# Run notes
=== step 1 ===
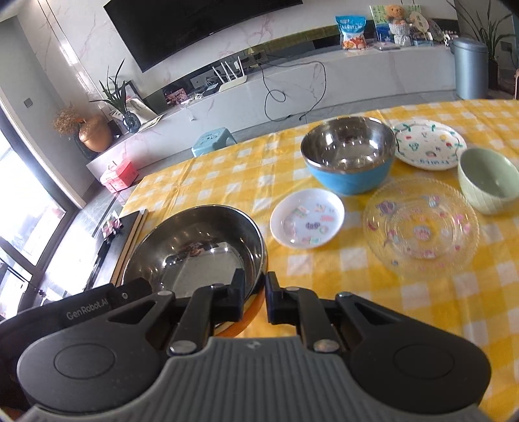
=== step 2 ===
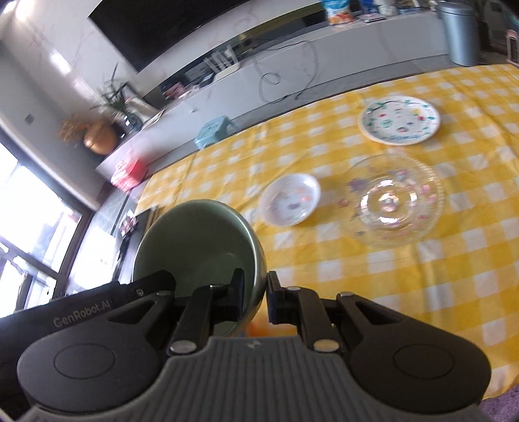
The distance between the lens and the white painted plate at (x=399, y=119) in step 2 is 13.2 inches.
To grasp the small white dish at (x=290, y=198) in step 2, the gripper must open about 3.8 inches.
